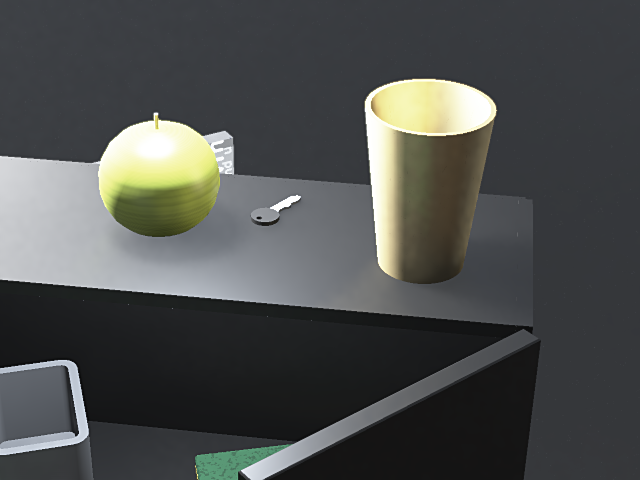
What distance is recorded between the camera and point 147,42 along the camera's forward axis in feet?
16.707

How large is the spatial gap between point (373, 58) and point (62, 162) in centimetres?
412.5

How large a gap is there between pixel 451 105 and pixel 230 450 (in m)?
0.361

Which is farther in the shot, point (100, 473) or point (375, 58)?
point (375, 58)

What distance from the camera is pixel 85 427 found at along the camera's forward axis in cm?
93.8

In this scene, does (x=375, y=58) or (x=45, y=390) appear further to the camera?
(x=375, y=58)

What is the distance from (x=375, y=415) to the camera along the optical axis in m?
0.695

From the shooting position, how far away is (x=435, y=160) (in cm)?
74.9

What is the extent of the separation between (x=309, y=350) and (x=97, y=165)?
209mm

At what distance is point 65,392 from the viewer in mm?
1014

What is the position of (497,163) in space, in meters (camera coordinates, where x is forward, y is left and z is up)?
(4.274, -0.576, 0.248)

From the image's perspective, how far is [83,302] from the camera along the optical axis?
3.252 ft

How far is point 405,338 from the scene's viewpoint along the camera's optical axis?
0.968m

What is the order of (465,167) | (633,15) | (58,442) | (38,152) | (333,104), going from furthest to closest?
(633,15) → (333,104) → (38,152) → (58,442) → (465,167)

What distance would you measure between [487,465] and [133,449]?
346 mm

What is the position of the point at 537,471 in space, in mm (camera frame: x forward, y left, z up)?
(2989, -493, -525)

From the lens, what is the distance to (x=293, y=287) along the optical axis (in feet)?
2.621

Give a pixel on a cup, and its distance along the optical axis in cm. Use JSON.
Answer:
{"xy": [426, 174], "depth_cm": 75.5}
